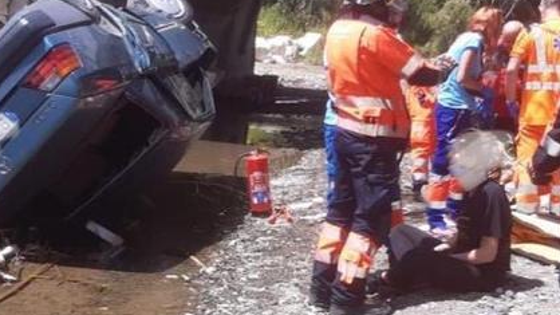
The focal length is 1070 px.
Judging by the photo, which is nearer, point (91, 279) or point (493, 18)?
point (91, 279)

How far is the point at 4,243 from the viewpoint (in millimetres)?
5811

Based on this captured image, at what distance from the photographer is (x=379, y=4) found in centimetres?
483

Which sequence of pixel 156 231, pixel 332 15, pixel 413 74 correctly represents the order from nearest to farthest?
1. pixel 413 74
2. pixel 156 231
3. pixel 332 15

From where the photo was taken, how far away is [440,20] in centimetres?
2977

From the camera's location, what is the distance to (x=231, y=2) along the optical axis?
770 inches

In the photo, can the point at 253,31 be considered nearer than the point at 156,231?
No

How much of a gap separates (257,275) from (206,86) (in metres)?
1.60

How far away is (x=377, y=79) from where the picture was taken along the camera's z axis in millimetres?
4798

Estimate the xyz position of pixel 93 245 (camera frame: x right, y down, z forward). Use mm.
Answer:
(-1118, 528, 6329)

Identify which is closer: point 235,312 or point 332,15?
point 235,312

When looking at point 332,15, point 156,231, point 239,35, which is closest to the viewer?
point 156,231

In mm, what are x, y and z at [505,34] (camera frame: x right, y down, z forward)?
(1570, -857, 7636)

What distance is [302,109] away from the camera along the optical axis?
18.2m

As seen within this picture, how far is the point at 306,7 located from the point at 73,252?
29.5 m

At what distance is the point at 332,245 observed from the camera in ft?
16.3

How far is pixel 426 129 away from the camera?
7170 millimetres

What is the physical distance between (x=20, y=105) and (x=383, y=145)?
185cm

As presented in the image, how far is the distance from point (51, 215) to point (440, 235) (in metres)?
2.26

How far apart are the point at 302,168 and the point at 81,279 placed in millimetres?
4784

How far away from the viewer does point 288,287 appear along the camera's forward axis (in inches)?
215

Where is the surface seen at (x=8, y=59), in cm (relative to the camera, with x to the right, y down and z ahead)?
(-137, -50, 536)

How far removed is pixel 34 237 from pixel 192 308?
54.9 inches
